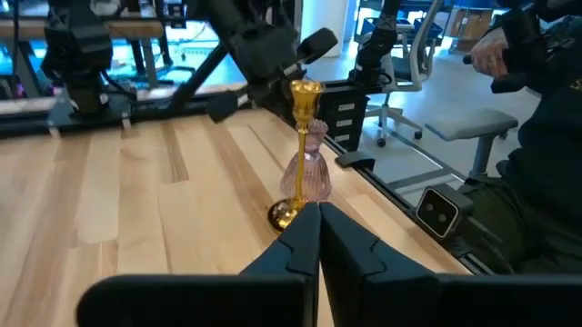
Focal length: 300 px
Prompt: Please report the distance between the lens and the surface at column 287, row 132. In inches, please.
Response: 22.0

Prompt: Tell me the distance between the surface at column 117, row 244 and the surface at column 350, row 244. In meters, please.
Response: 0.316

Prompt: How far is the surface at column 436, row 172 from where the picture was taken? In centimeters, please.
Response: 206.0

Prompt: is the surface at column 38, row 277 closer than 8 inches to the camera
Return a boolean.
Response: false

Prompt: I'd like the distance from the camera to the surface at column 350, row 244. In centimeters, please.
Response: 7.2

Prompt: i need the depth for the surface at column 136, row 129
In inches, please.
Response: 21.1

